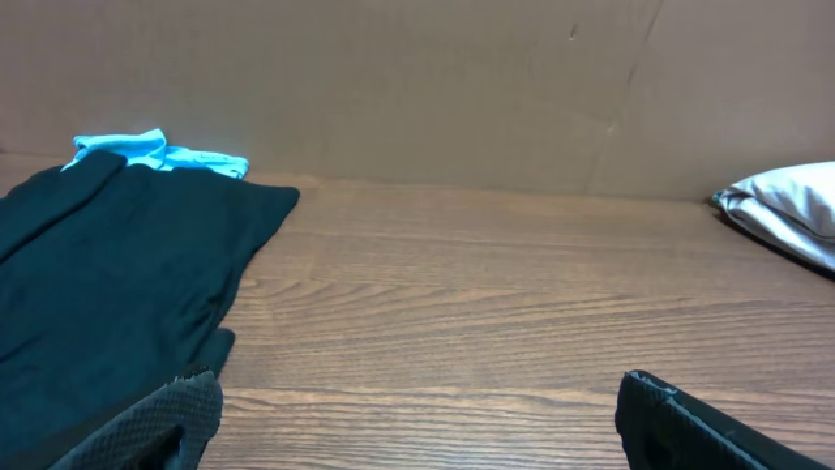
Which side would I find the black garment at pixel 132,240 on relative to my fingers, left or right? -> left
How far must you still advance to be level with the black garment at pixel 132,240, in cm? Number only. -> 27.5
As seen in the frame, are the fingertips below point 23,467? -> no
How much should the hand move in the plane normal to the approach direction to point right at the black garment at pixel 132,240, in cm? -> left: 26.5 / down: 10.3
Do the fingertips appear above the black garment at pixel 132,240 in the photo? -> no
